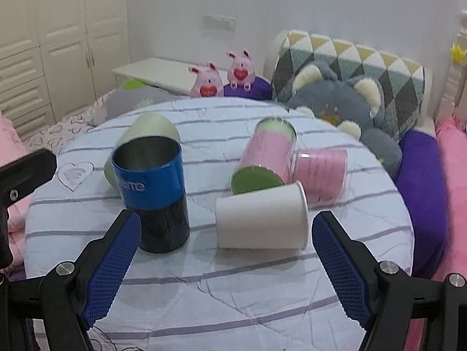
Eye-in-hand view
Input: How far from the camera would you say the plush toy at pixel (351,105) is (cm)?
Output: About 88.1 cm.
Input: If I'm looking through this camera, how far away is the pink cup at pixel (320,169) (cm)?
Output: Its depth is about 32.0 cm.
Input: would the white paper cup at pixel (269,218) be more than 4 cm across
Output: Yes.
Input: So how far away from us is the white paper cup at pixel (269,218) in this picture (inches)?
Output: 9.4 in or so.
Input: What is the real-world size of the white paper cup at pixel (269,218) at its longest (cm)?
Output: close to 8.5 cm
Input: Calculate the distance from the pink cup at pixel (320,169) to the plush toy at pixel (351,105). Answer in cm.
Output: About 67.6 cm apart.
